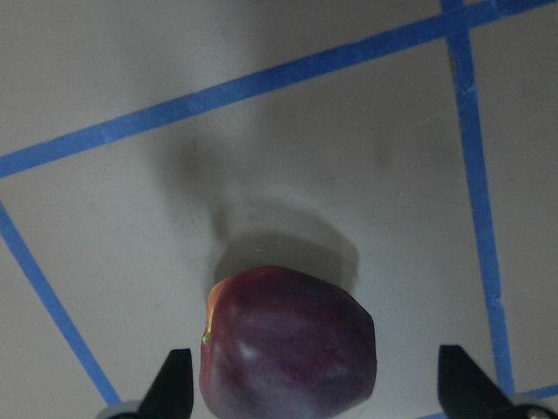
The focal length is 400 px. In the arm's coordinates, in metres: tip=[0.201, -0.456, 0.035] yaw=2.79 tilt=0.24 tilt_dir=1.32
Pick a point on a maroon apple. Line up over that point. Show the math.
Maroon apple: at (289, 342)
Spot straight below the gripper: (311, 350)
Gap right in the picture ~ -0.010 m
Gap up in the picture ~ 0.003 m
Picture right, in the arm's axes = (cos(yaw), sin(yaw)) = (cos(2.79), sin(2.79)) = (-0.939, 0.344)
Picture up, in the arm's axes = (-sin(yaw), cos(yaw)) = (-0.344, -0.939)
Move = gap right * picture right + gap up * picture up = -0.010 * (-0.939, 0.344) + 0.003 * (-0.344, -0.939) = (0.008, -0.006) m
Goal = tip + move = (0.201, -0.456) + (0.008, -0.006) = (0.209, -0.462) m
Distance to move = sqrt(0.008**2 + (-0.006)**2) = 0.010 m
Lined up already (within 0.02 m)? 0.010 < 0.02, so yes
